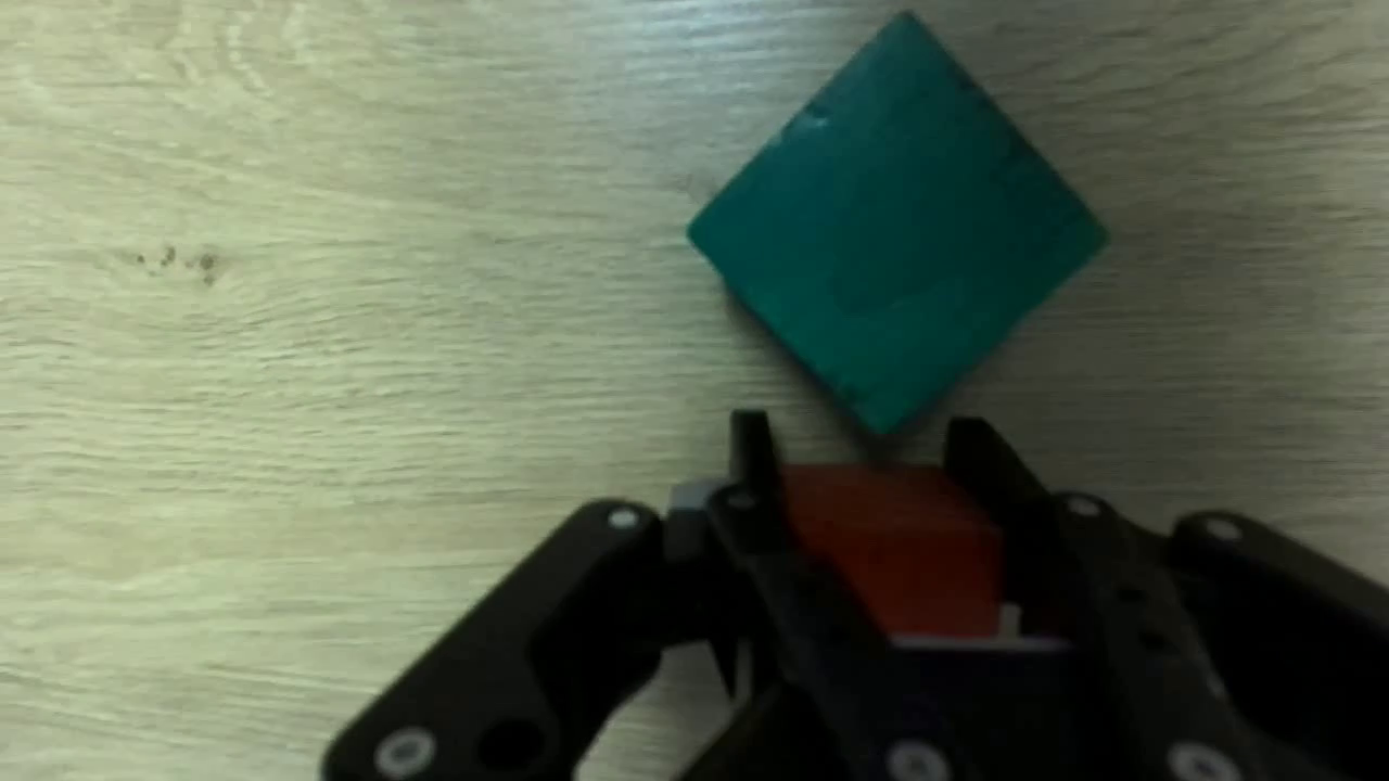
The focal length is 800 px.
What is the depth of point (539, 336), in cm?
19.1
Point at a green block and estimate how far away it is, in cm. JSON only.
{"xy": [899, 229], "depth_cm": 12.4}
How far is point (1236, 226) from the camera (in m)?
0.170
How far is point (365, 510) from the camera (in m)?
0.204
